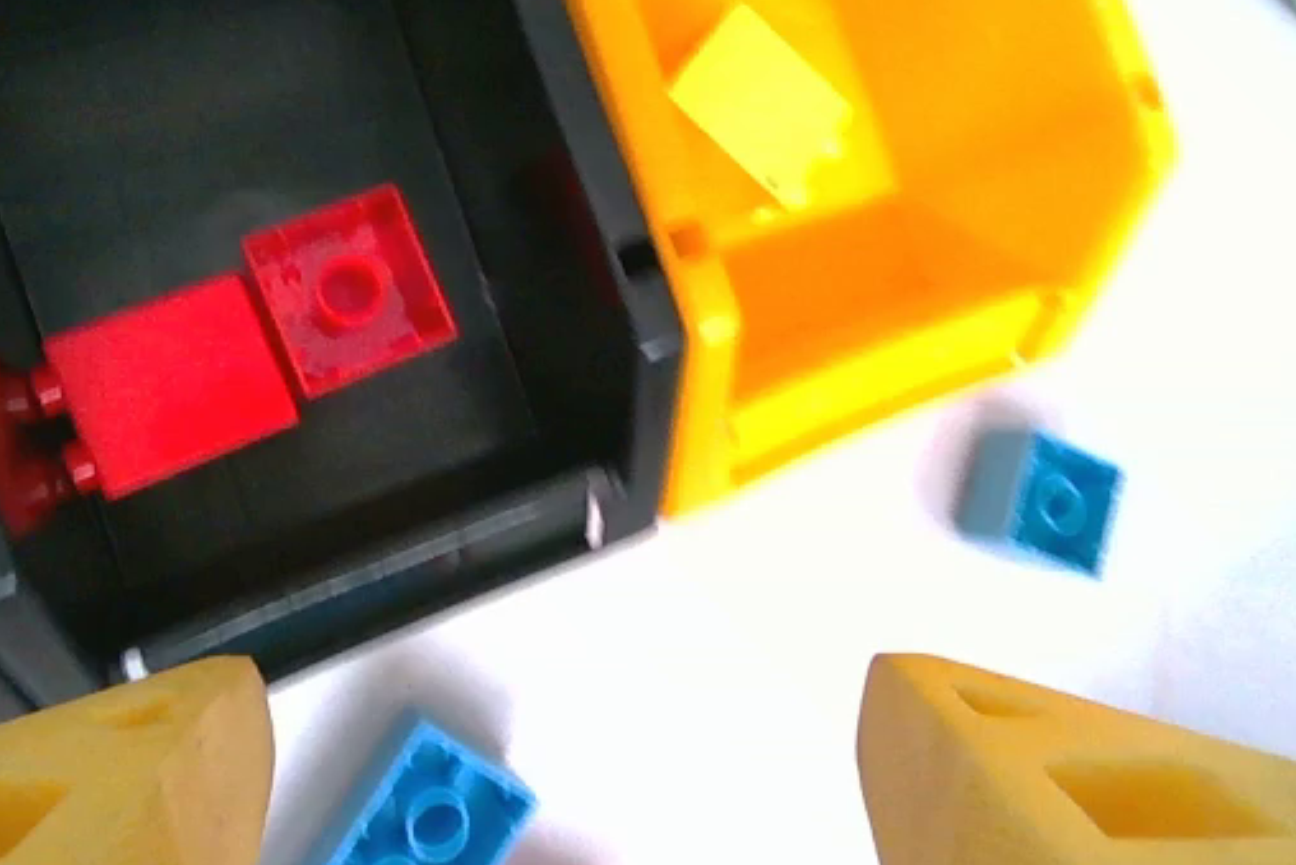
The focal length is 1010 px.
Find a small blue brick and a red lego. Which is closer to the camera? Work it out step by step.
Small blue brick: at (1042, 496), depth ≈ 26.1 cm
Red lego: at (345, 274), depth ≈ 19.3 cm
Compare the depths: 19.3 < 26.1
Closer to the camera: red lego
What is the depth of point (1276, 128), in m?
0.324
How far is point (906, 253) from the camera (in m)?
0.276
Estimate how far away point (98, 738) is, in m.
0.075
